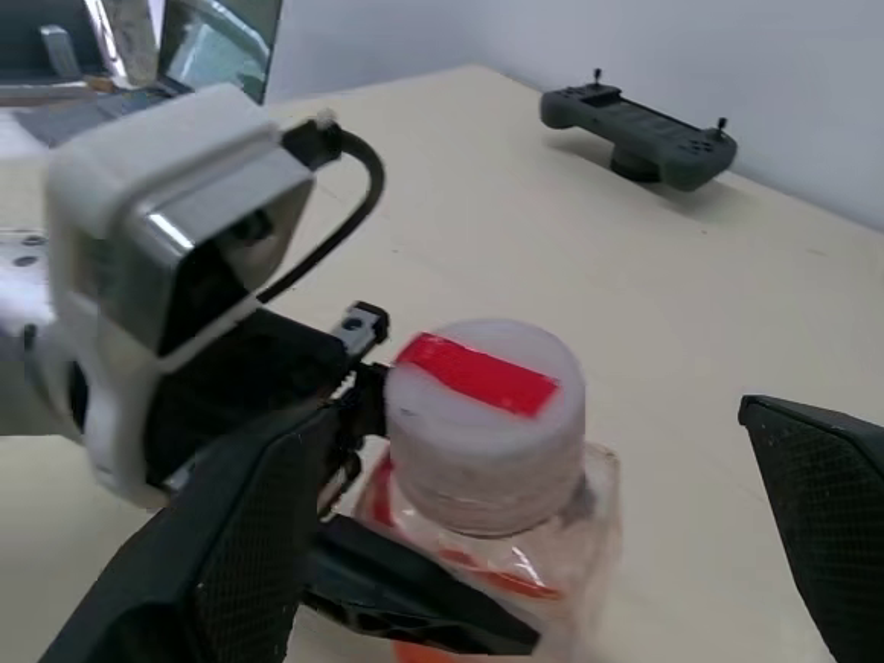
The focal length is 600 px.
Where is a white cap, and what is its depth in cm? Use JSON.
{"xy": [485, 430], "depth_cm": 10.8}
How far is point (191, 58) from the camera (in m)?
1.04
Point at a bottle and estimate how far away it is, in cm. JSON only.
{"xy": [490, 482], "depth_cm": 11.0}
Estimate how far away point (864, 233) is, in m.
0.57
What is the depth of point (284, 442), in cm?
8.0
